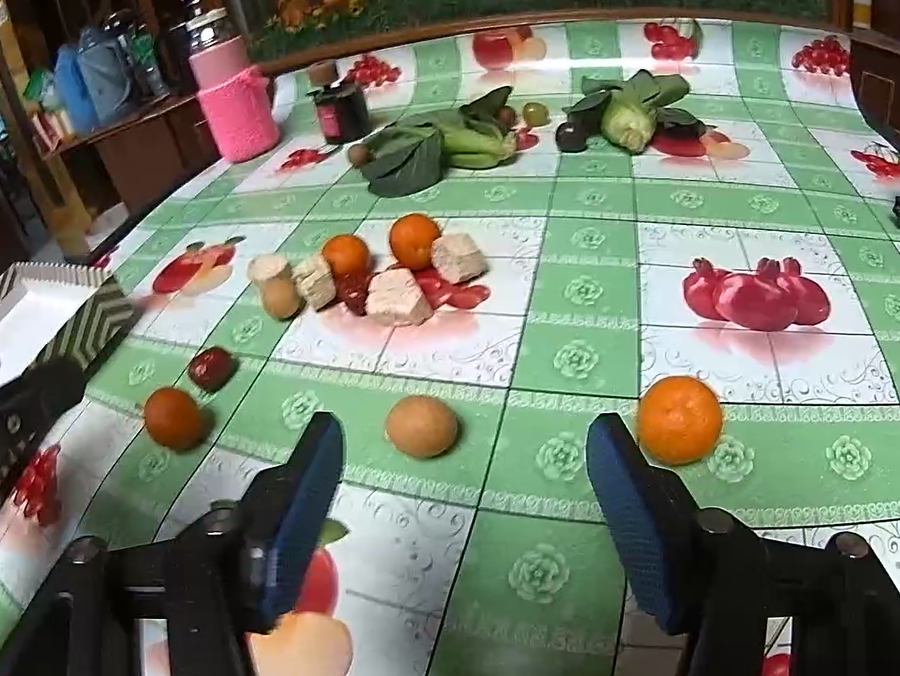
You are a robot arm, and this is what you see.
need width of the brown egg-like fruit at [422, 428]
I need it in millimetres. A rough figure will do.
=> Approx. 28 mm
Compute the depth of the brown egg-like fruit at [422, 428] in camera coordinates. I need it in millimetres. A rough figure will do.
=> Approx. 187 mm
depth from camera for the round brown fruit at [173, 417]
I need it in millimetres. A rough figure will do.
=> Approx. 206 mm
